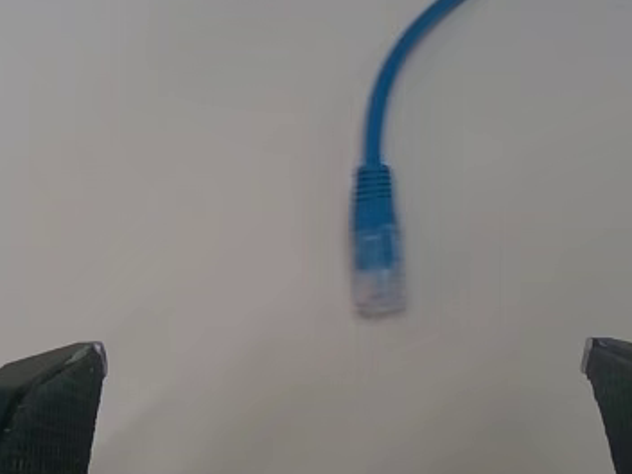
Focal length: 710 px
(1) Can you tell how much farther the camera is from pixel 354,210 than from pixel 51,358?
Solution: 9.4 cm
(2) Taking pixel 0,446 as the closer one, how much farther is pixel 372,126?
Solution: 15.1 cm
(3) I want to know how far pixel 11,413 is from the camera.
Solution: 7.0 cm
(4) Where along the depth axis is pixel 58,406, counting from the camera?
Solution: 8.2 cm
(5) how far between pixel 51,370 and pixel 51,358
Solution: 0.8 cm
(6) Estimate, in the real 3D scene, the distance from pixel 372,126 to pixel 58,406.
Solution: 15.3 cm
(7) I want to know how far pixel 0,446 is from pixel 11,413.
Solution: 0.5 cm
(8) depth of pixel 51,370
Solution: 8.4 cm
